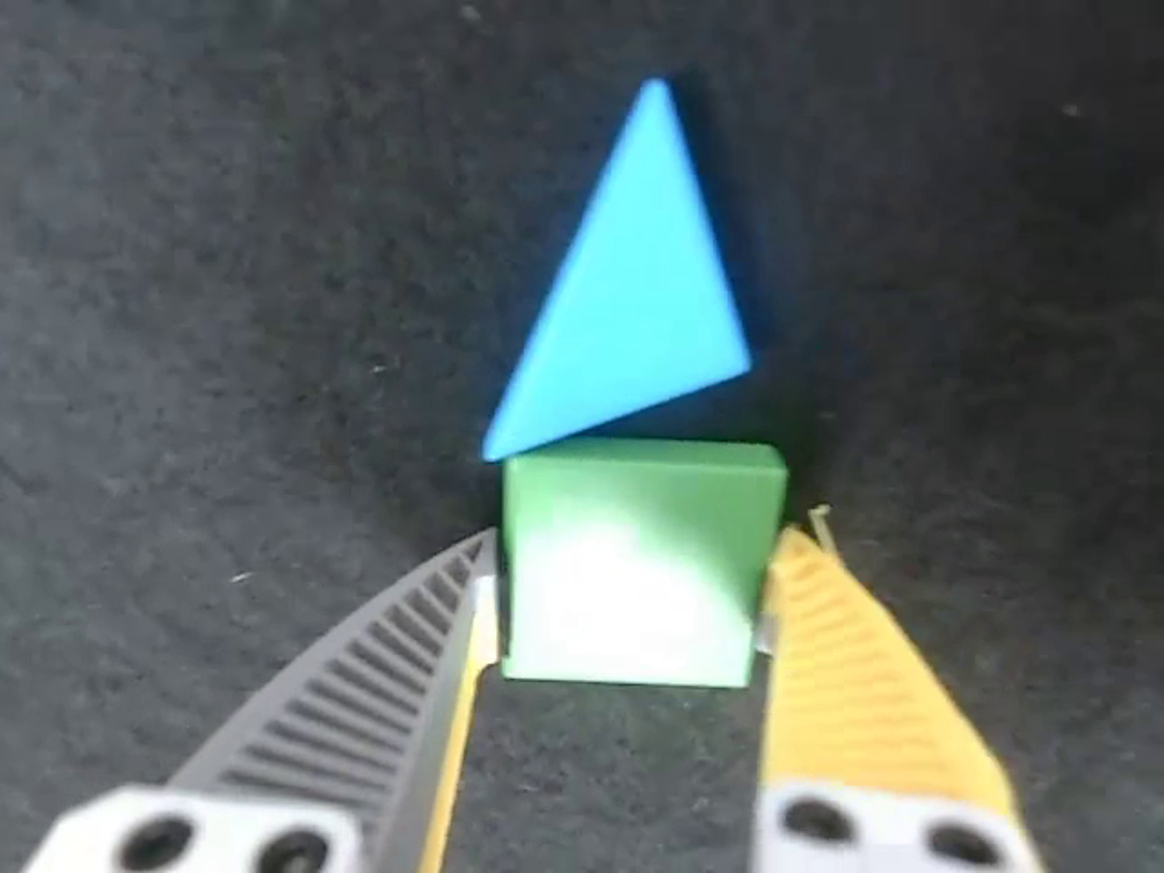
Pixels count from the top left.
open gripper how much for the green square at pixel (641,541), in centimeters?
Approximately 3.5 cm

